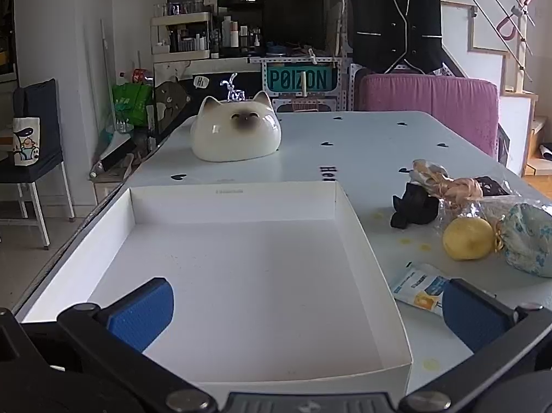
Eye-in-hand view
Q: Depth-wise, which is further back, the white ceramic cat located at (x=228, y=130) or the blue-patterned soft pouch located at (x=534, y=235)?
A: white ceramic cat
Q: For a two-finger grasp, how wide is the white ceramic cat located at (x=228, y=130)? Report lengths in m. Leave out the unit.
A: 0.108
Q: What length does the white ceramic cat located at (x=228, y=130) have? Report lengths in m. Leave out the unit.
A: 0.168
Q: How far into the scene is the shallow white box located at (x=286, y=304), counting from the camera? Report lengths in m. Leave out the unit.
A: 0.351
